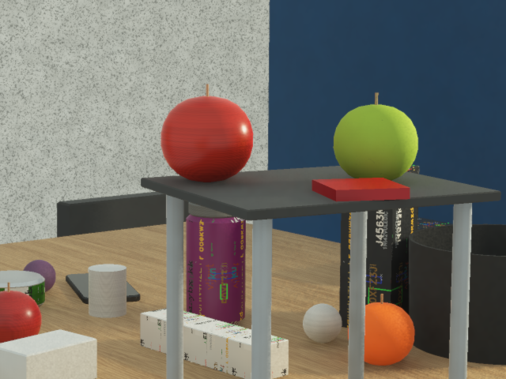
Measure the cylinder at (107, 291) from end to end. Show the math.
Real size: about 6.3 cm
Opposite edges: (107, 264), (107, 317)
Size in the image = 317 - 264 = 53 px
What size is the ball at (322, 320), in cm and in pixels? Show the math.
Real size: about 4.1 cm
Opposite edges: (322, 304), (322, 342)
Size in the image = 342 - 304 = 38 px
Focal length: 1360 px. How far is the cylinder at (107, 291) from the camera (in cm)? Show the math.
Distance from the camera = focal length * real size / size in the image = 1360 * 6.3 / 53 = 161.7 cm
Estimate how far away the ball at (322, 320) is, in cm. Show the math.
Distance from the camera = focal length * real size / size in the image = 1360 * 4.1 / 38 = 146.7 cm
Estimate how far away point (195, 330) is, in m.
1.399
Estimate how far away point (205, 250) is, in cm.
154.2
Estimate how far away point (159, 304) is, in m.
1.671
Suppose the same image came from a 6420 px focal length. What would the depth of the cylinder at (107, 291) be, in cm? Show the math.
Distance from the camera = focal length * real size / size in the image = 6420 * 6.3 / 53 = 763.1 cm
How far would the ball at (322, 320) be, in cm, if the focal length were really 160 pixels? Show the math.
Distance from the camera = focal length * real size / size in the image = 160 * 4.1 / 38 = 17.3 cm
